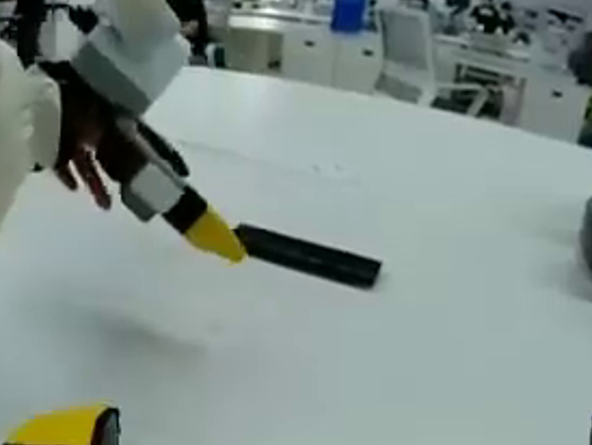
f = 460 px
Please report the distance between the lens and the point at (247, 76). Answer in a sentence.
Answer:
From the lens, the point at (247, 76) is about 1.213 meters away.
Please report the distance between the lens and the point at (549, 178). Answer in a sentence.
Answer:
From the lens, the point at (549, 178) is about 0.707 meters away.
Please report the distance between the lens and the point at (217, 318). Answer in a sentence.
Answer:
From the lens, the point at (217, 318) is about 0.352 meters away.
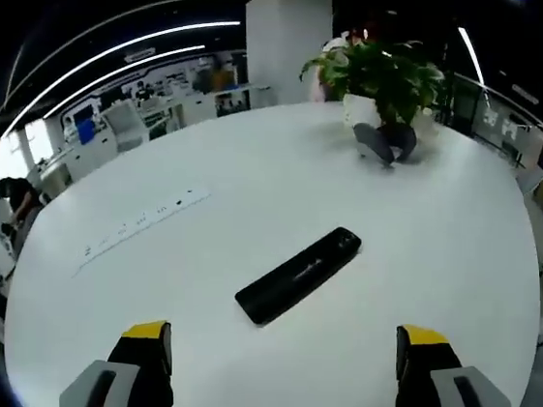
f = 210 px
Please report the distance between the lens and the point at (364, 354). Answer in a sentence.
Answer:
From the lens, the point at (364, 354) is about 0.130 meters away.
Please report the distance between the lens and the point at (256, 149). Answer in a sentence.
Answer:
From the lens, the point at (256, 149) is about 0.483 meters away.
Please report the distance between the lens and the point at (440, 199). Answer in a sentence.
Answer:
From the lens, the point at (440, 199) is about 0.296 meters away.
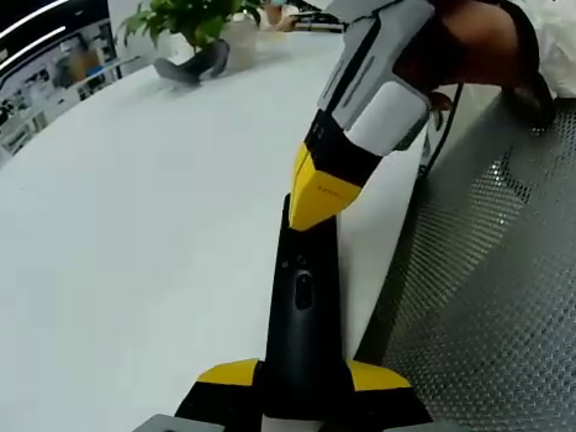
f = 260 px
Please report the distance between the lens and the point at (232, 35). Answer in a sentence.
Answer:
From the lens, the point at (232, 35) is about 0.484 meters away.
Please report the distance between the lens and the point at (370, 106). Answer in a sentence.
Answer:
From the lens, the point at (370, 106) is about 0.086 meters away.
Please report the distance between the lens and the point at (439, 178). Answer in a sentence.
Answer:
From the lens, the point at (439, 178) is about 0.190 meters away.
